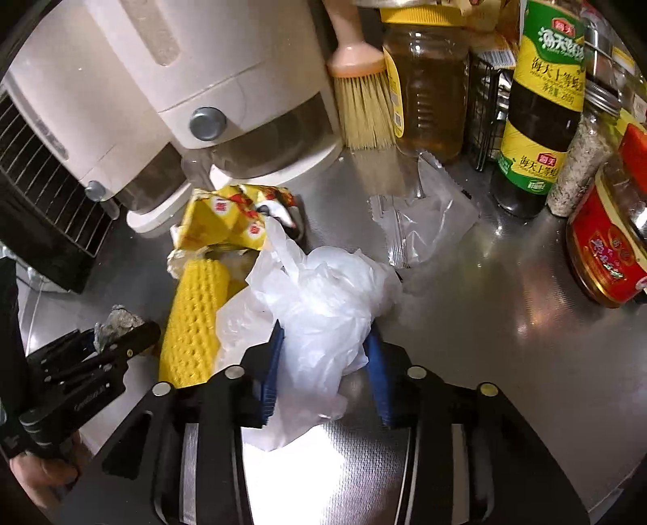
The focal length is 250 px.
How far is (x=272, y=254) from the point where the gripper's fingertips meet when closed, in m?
0.052

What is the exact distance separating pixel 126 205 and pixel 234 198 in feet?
0.718

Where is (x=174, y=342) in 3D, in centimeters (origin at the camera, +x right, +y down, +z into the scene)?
(-9.9, 5.2, 13.9)

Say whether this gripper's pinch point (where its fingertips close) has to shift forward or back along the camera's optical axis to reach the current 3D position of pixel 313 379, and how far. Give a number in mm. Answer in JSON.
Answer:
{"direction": "back", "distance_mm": 33}

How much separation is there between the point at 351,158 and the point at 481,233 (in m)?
0.135

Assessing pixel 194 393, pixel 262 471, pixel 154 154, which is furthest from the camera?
pixel 154 154

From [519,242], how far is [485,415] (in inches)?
5.50

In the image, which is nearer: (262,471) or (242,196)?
(262,471)

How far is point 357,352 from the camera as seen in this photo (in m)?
0.101

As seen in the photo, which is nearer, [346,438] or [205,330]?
[346,438]

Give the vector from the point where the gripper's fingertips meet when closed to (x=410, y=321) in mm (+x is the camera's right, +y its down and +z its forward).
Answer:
(49, -4, 5)

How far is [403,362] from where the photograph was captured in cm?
8.2

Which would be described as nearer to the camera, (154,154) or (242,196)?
(242,196)

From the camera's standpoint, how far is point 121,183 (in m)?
0.187

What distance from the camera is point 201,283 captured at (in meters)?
0.150

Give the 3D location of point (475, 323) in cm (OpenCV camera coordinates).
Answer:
(8.9, 3.4, 12.2)

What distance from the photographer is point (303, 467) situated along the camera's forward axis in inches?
4.15

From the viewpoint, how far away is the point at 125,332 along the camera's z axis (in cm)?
14.1

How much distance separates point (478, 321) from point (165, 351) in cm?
20.3

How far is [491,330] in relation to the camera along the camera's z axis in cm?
11.7

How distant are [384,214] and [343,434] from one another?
0.127 meters

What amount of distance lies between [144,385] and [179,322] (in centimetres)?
8.7

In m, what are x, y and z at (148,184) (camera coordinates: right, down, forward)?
(-0.198, -0.092, 0.221)

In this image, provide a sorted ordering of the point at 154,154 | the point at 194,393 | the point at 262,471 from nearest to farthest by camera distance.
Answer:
the point at 194,393 → the point at 262,471 → the point at 154,154

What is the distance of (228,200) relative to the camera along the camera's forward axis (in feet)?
0.480

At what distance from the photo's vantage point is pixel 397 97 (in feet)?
0.491

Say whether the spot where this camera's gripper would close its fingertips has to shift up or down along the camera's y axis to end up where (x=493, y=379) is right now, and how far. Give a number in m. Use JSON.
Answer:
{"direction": "down", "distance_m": 0.027}
